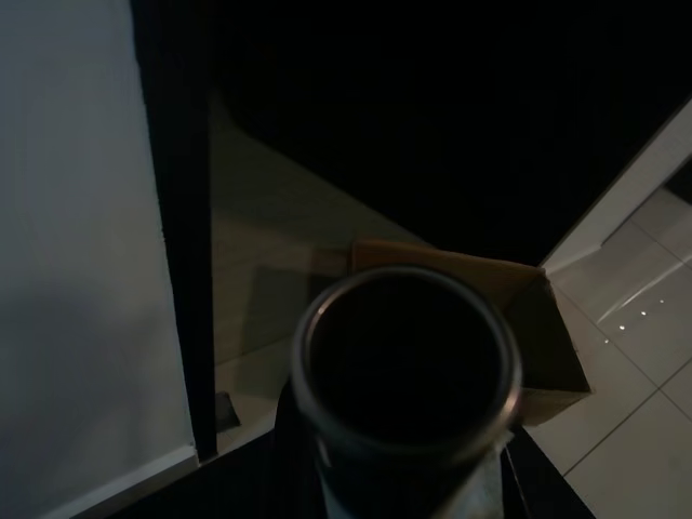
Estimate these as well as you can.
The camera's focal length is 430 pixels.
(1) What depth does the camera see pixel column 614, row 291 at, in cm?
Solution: Its depth is about 115.2 cm.
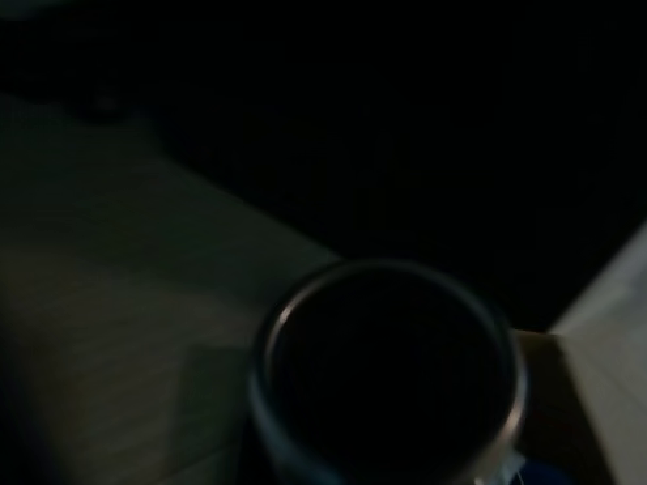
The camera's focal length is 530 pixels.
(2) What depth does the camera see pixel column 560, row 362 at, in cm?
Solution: Its depth is about 81.0 cm.
